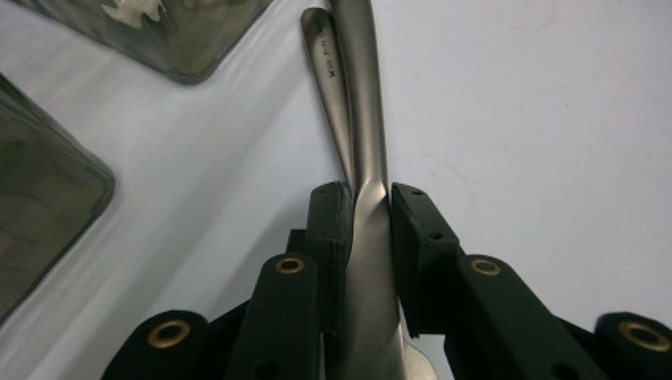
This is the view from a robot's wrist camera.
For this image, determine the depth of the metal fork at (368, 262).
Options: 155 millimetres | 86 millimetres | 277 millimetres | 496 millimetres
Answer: 86 millimetres
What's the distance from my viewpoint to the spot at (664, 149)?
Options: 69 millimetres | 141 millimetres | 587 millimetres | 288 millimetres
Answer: 141 millimetres
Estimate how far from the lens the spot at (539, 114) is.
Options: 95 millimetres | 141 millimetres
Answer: 141 millimetres
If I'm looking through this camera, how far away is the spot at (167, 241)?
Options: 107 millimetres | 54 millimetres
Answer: 107 millimetres
